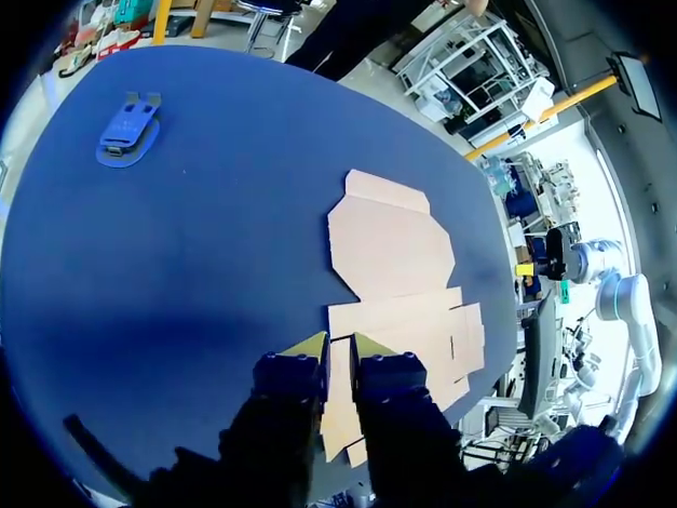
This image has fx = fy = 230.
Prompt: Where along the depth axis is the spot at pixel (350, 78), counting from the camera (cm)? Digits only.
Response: 174.8

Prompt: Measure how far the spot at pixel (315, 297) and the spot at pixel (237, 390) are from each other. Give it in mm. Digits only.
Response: 126

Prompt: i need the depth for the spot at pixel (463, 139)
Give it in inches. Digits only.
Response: 118.6

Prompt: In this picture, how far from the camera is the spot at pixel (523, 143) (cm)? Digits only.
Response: 281.0

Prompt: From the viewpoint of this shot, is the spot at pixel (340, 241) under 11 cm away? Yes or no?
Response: no

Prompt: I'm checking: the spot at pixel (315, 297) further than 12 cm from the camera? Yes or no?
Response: yes

